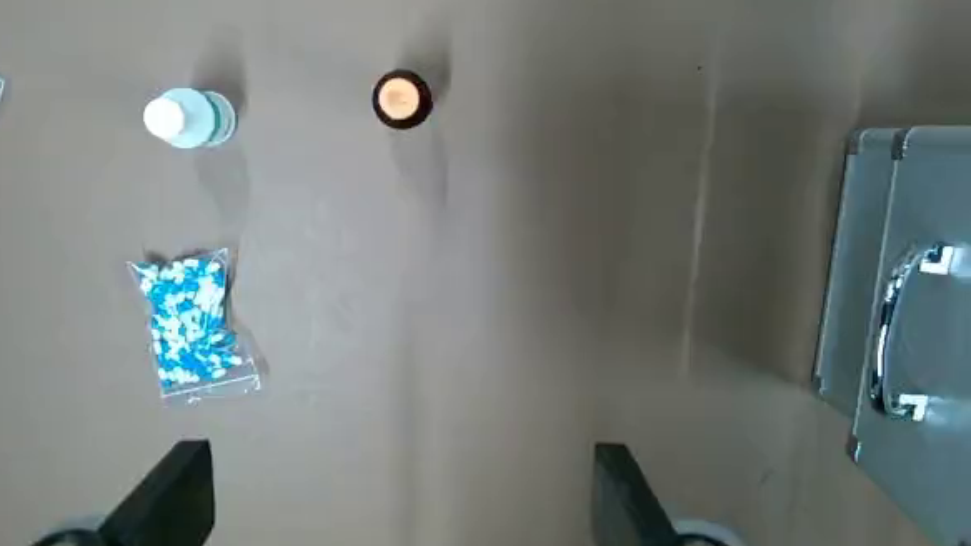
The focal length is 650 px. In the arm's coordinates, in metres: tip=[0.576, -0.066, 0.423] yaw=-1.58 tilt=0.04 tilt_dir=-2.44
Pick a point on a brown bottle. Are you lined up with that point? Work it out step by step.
Brown bottle: pixel (402, 97)
Going straight down, the gripper lands at: (426, 226)
Offset right in the picture ≈ -0.016 m
Offset up in the picture ≈ 0.106 m
Picture right, in the arm's axes = (cos(yaw), sin(yaw)) = (cos(-1.58), sin(-1.58)) = (-0.009, -1.000)
Picture up, in the arm's axes = (-sin(yaw), cos(yaw)) = (1.000, -0.009)
Move = offset right × picture right + offset up × picture up = -0.016 × (-0.009, -1.000) + 0.106 × (1.000, -0.009) = (0.106, 0.015) m
Goal = tip + move = (0.576, -0.066) + (0.106, 0.015) = (0.682, -0.051) m
Distance to move = √(0.106² + 0.015²) = 0.107 m
Lined up (within 0.02 m)? 0.107 ≥ 0.02, so no
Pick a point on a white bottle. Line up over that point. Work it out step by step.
White bottle: pixel (189, 119)
Going straight down, the gripper lands at: (426, 226)
Offset right in the picture ≈ -0.172 m
Offset up in the picture ≈ 0.091 m
Picture right, in the arm's axes = (cos(yaw), sin(yaw)) = (cos(-1.58), sin(-1.58)) = (-0.009, -1.000)
Picture up, in the arm's axes = (-sin(yaw), cos(yaw)) = (1.000, -0.009)
Move = offset right × picture right + offset up × picture up = -0.172 × (-0.009, -1.000) + 0.091 × (1.000, -0.009) = (0.093, 0.171) m
Goal = tip + move = (0.576, -0.066) + (0.093, 0.171) = (0.669, 0.105) m
Distance to move = √(0.093² + 0.171²) = 0.195 m
Already lined up (within 0.02 m)? 0.195 ≥ 0.02, so no
